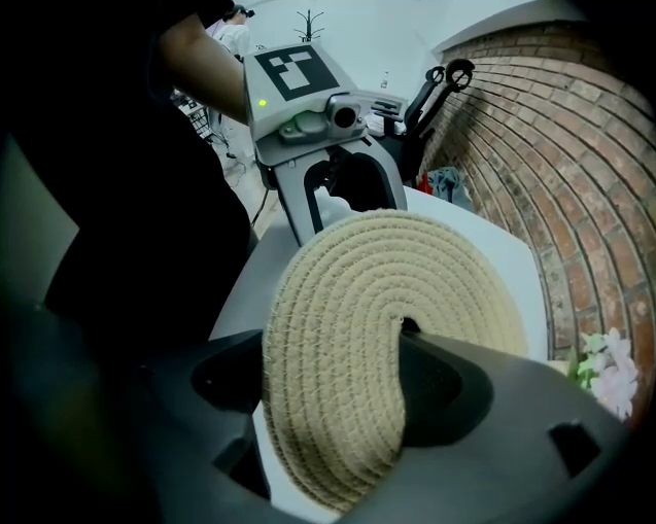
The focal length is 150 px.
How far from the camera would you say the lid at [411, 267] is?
Roughly 103 millimeters from the viewpoint.

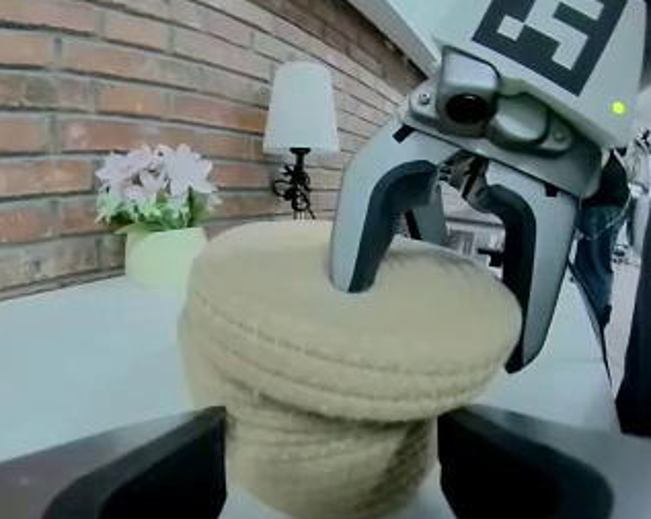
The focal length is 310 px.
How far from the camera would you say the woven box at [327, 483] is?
Roughly 95 millimeters from the viewpoint.

